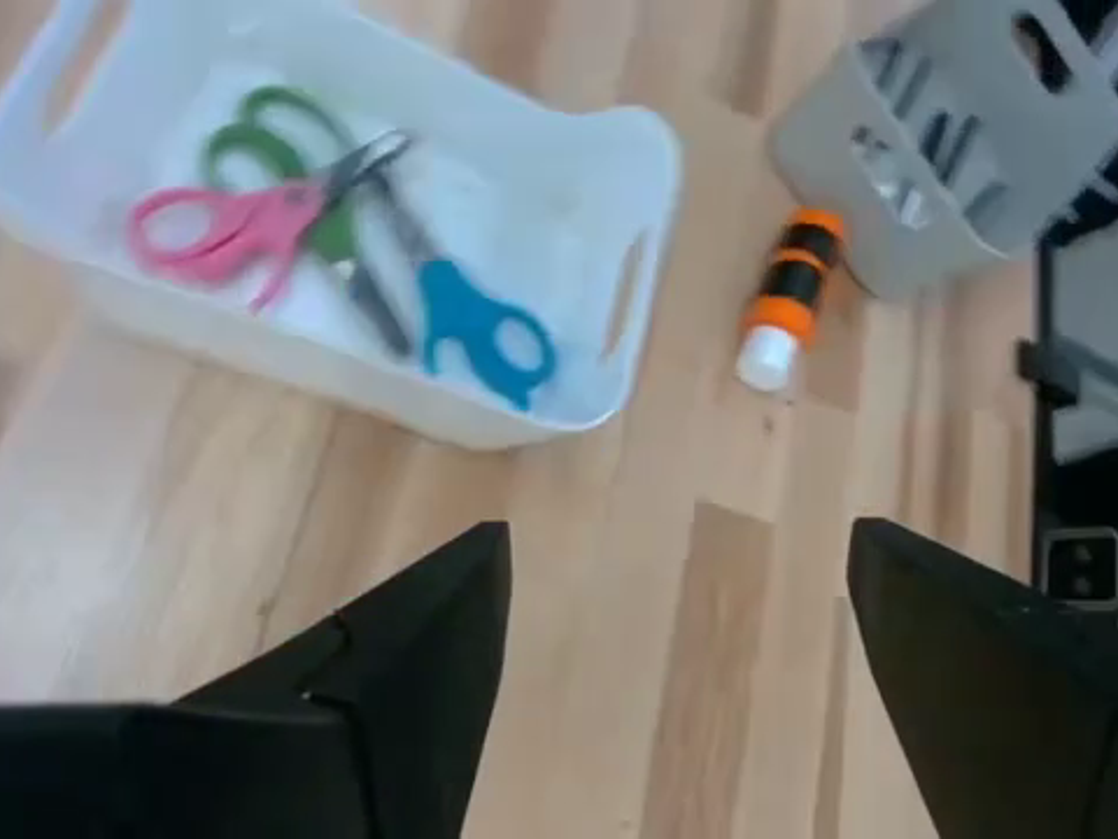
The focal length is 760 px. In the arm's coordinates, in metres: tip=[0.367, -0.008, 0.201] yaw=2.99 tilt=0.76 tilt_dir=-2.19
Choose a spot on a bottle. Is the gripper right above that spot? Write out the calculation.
Bottle: pixel (809, 252)
Spot straight below the gripper: (436, 628)
Gap right in the image ≈ 0.167 m
Gap up in the image ≈ 0.188 m
Image right, in the arm's axes = (cos(yaw), sin(yaw)) = (cos(2.99), sin(2.99)) = (-0.989, 0.151)
Image up, in the arm's axes = (-sin(yaw), cos(yaw)) = (-0.151, -0.989)
Move = gap right * image right + gap up * image up = 0.167 * (-0.989, 0.151) + 0.188 * (-0.151, -0.989) = (-0.194, -0.161) m
Target = tip + move = (0.367, -0.008) + (-0.194, -0.161) = (0.173, -0.169) m
Length of the move = sqrt((-0.194)^2 + (-0.161)^2) = 0.252 m
Lined up (within 0.02 m)? 0.252 >= 0.02, so no
